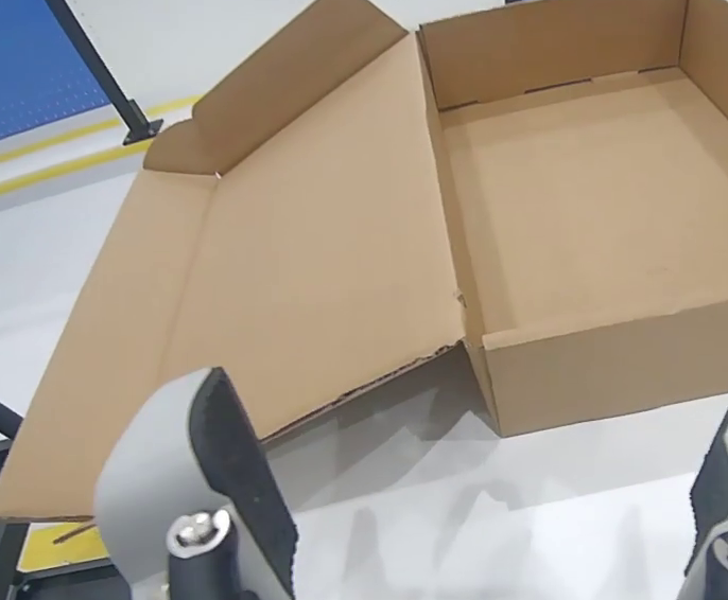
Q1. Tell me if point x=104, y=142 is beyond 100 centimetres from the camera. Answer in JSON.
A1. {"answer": true}

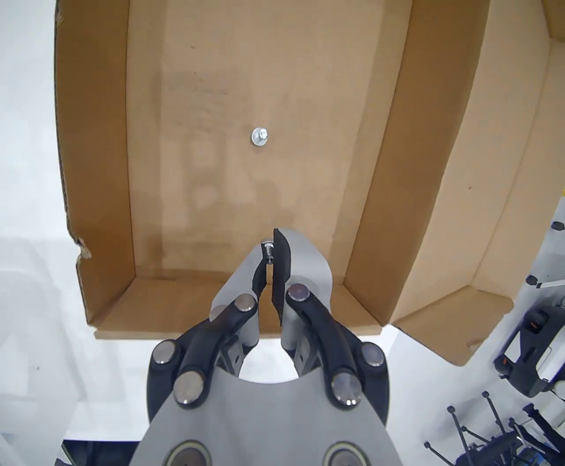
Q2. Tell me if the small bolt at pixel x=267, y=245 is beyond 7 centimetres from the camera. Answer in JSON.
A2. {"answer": true}

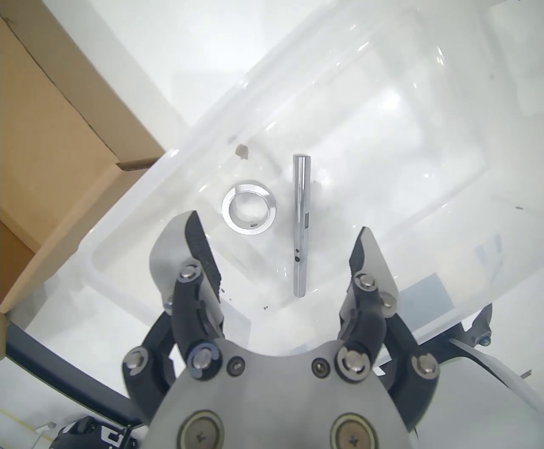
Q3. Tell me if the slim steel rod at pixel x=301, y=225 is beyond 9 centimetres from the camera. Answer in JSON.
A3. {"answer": true}

